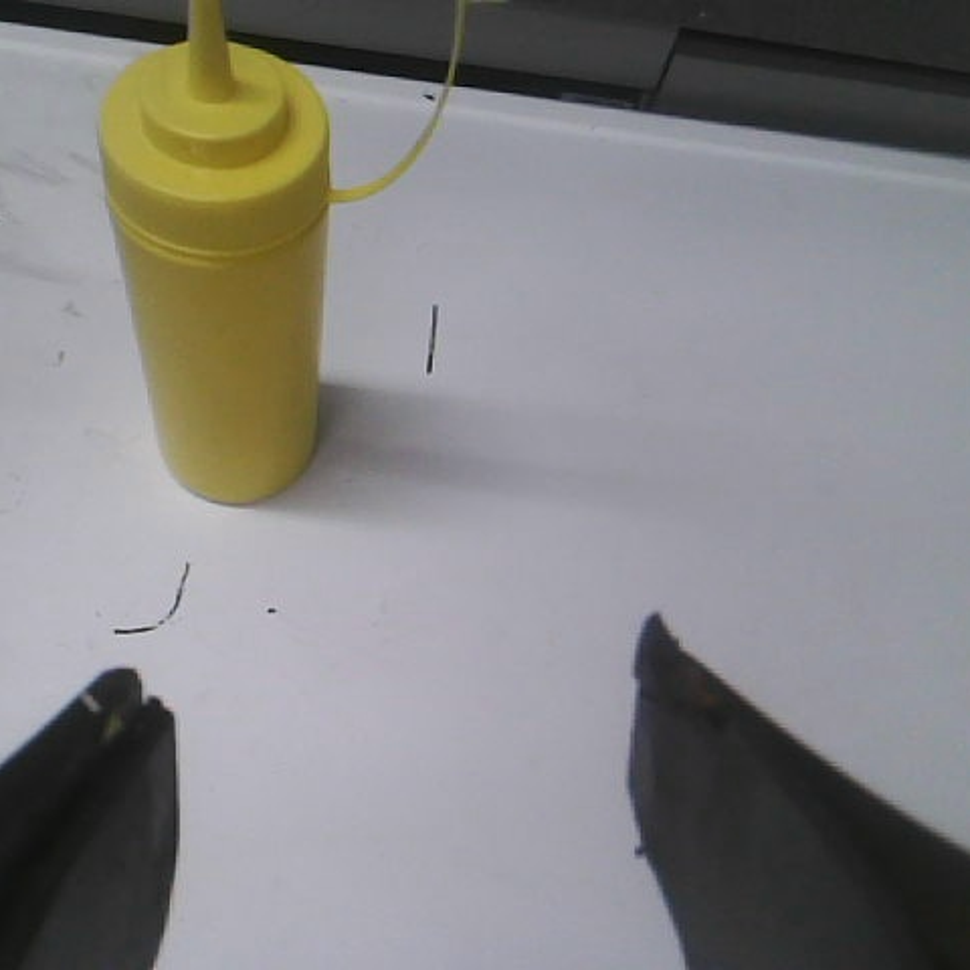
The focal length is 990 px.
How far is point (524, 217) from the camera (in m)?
0.478
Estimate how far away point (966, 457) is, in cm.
42.6
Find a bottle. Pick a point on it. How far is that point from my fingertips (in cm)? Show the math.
Where the fingertips would meet: at (403, 734), depth ≈ 11.7 cm
Bottle: at (215, 130), depth ≈ 24.8 cm
Forward = object depth - fingertip depth = 24.8 - 11.7 = 13.1 cm
Right of the fingertips ≈ -4.3 cm
Down from the fingertips ≈ -11.4 cm
Total distance = sqrt(forward^2 + right^2 + down^2) = sqrt(13.1^2 + (-4.3)^2 + (-11.4)^2) = 17.9 cm
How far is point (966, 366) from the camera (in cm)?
45.2
